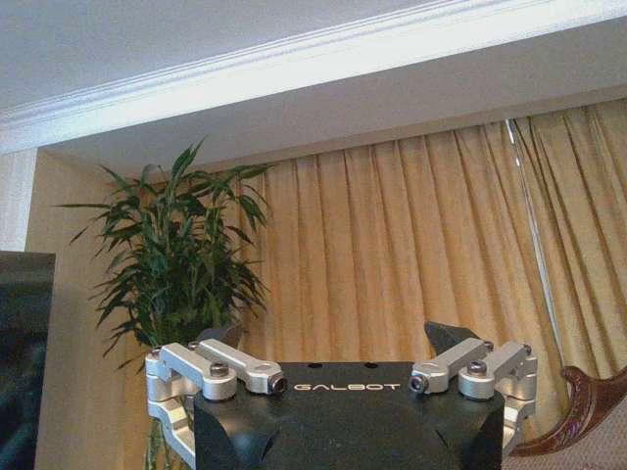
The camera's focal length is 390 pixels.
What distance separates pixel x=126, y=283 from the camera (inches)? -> 66.2 inches
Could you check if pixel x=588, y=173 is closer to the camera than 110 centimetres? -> no
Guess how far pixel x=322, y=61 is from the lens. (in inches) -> 68.7 inches
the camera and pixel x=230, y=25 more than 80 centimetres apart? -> yes
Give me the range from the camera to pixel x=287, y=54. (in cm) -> 178.9 centimetres
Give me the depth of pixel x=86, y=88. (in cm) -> 196.8 centimetres
